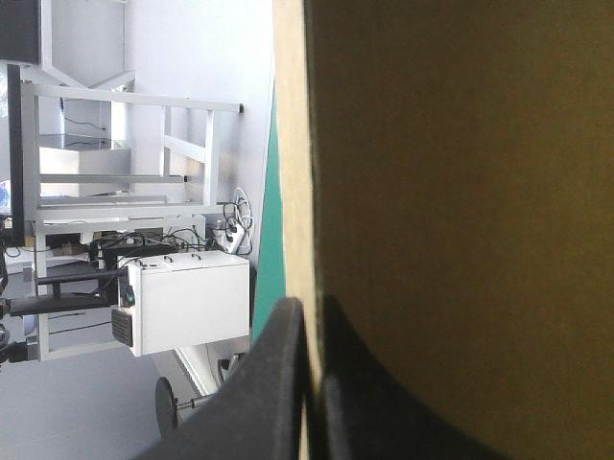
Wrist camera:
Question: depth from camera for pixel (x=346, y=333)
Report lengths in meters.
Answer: 0.10 m

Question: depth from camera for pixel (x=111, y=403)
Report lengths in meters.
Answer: 3.27 m

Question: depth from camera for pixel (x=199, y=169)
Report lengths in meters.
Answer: 2.98 m

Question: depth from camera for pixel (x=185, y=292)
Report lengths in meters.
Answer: 2.32 m

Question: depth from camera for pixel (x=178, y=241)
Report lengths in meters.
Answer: 2.79 m

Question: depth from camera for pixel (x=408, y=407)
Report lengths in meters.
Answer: 0.07 m

